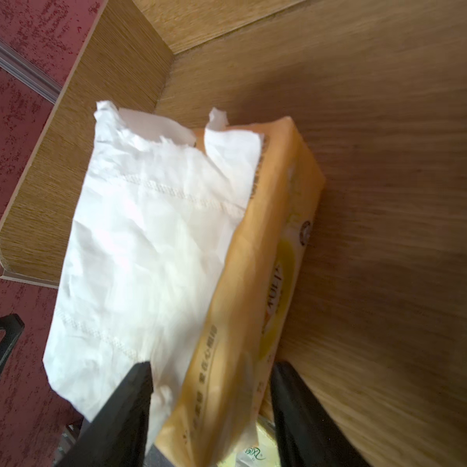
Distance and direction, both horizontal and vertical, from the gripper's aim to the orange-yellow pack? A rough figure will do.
Right by 0 centimeters / down by 1 centimeter

